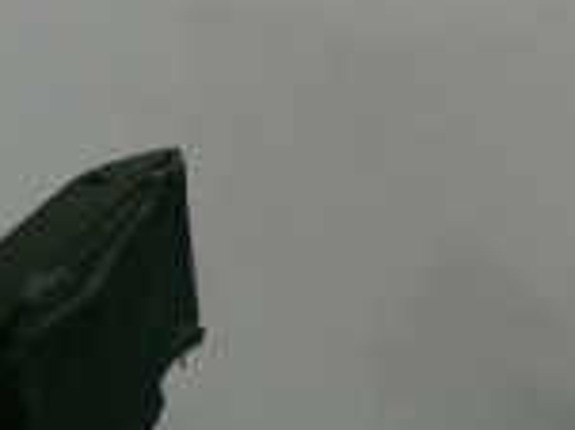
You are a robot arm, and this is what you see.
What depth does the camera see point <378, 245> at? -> 0.151 m
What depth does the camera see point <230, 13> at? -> 0.185 m
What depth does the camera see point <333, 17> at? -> 0.180 m
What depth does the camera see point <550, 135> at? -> 0.158 m
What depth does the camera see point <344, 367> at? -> 0.141 m
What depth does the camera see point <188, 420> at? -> 0.141 m
